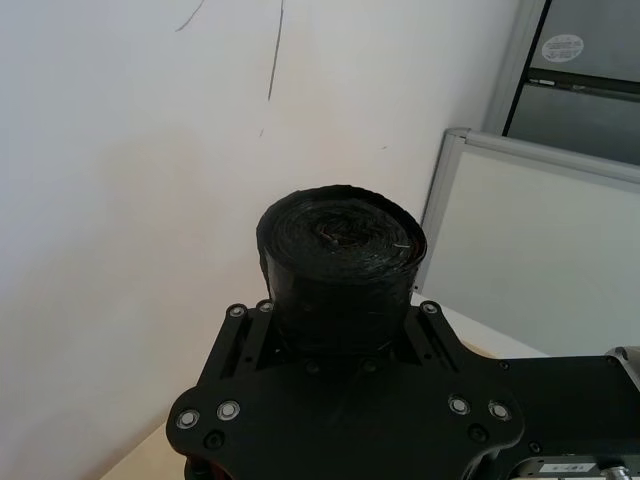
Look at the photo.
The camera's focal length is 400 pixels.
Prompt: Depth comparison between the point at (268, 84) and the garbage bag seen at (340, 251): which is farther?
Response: The point at (268, 84) is farther.

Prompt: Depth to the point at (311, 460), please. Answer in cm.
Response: That's 9.7 cm.

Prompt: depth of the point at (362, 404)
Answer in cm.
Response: Around 11.0 cm.

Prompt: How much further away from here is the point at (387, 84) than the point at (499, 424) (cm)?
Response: It's 32.2 cm deeper.

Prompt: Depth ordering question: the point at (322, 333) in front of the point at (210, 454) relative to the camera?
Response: no

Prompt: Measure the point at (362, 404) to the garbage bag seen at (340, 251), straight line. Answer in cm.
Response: They're about 4.3 cm apart.

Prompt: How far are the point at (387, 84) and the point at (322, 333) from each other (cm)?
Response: About 36.4 cm, straight-line.

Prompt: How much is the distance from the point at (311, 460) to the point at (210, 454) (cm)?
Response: Somewhere around 2.5 cm.

